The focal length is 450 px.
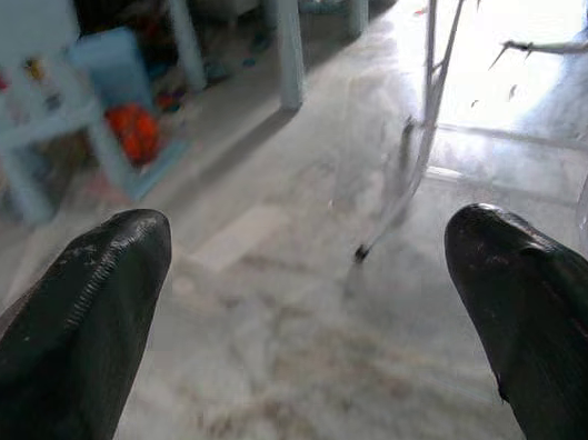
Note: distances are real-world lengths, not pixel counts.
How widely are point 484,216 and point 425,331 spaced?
0.921 meters

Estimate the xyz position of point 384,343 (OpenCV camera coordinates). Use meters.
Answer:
(0.184, 0.254, 0.941)

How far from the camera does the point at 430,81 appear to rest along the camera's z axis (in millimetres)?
1001

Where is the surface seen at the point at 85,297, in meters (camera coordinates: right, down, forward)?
(-0.029, 0.011, 0.063)

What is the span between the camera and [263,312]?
1.009 metres

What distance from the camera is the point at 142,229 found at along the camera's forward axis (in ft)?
0.282

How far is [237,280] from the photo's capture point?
107.7 cm

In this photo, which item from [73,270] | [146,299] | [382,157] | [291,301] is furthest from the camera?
[382,157]

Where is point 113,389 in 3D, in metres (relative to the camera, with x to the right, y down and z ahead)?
(-0.029, 0.028, 0.074)

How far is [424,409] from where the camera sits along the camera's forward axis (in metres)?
0.855

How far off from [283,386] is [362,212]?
507mm

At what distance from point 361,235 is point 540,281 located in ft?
3.573

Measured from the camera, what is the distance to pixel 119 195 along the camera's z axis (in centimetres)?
133.3

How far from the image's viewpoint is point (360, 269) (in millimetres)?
1074

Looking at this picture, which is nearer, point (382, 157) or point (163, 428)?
point (163, 428)

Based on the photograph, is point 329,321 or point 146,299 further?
point 329,321

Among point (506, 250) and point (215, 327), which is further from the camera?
point (215, 327)

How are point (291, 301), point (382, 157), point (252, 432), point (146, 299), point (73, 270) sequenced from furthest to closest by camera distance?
point (382, 157) > point (291, 301) > point (252, 432) > point (146, 299) > point (73, 270)

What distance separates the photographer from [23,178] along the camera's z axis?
46.87 inches

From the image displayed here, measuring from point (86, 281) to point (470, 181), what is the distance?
4.215 feet

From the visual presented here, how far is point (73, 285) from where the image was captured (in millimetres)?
64

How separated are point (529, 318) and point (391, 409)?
865 mm

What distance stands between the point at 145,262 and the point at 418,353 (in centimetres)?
92.0
